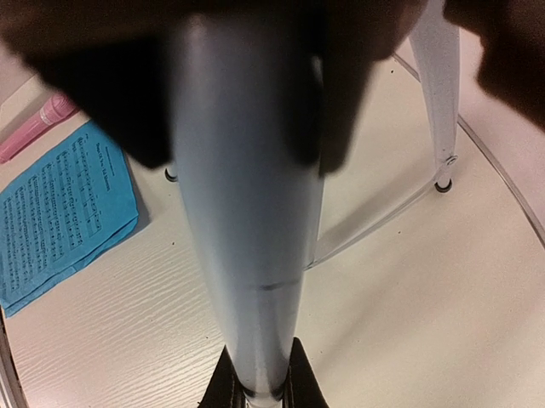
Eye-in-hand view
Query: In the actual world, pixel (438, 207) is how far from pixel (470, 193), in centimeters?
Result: About 5.0cm.
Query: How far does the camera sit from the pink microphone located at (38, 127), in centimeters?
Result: About 38.8cm.
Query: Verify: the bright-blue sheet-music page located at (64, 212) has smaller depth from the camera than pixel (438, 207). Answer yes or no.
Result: No.
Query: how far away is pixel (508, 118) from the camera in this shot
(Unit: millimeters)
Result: About 247mm.
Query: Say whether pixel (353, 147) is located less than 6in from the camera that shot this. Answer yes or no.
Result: No.
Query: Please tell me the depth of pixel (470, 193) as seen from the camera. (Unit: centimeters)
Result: About 27.9cm.
